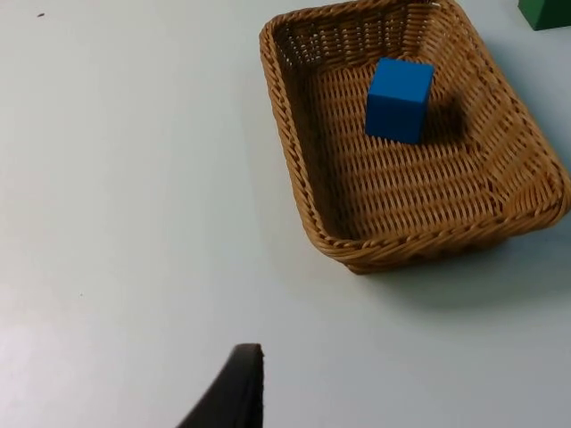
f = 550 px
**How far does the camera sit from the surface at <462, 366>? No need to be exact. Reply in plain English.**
The surface at <462, 366> lies at roughly 0.39 metres from the camera.

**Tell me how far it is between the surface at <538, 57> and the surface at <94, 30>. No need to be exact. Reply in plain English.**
distance from the surface at <538, 57> to the surface at <94, 30> is roughly 0.50 metres

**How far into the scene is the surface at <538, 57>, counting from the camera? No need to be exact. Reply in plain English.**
From the viewpoint of this photo, the surface at <538, 57> is 0.58 metres away.

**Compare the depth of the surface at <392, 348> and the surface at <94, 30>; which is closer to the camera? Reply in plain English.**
For the surface at <392, 348> versus the surface at <94, 30>, closer to the camera is the surface at <392, 348>.

